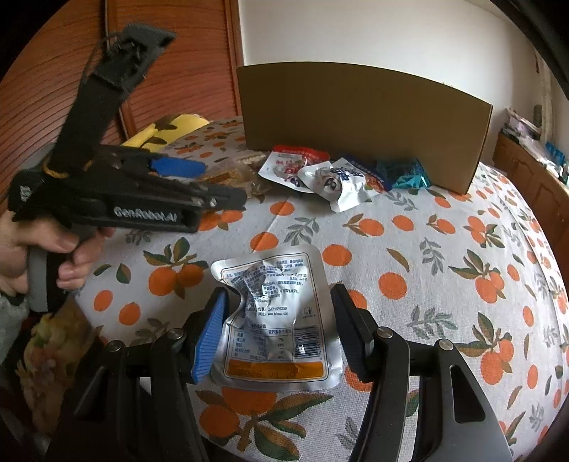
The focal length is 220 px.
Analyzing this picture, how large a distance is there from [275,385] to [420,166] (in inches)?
9.49

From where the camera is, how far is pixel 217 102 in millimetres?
937

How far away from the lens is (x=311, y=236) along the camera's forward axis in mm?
163

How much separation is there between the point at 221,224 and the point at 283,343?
11.5 centimetres

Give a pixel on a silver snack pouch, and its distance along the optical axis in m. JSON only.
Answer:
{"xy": [276, 316], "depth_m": 0.103}

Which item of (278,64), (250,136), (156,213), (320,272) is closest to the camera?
(156,213)

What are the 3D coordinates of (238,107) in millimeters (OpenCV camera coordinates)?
(-232, -735, 1098)

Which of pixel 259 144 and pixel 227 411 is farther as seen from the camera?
pixel 259 144

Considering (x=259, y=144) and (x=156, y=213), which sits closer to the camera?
(x=156, y=213)

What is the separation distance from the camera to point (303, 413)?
0.253ft

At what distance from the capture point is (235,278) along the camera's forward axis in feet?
0.392

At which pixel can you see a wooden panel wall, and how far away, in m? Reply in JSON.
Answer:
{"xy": [185, 71], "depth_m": 0.678}

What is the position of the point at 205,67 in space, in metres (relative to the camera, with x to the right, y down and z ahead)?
(-0.346, -0.787, 0.763)

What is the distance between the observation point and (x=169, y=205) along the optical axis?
0.341 feet

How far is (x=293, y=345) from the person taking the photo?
96 millimetres

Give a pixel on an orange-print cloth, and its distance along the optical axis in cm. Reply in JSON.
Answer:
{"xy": [427, 249], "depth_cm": 14.5}

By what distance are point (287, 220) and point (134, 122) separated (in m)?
0.762

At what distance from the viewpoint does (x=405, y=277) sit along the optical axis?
129mm

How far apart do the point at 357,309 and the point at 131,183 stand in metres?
0.128

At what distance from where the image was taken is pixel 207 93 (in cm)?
85.4
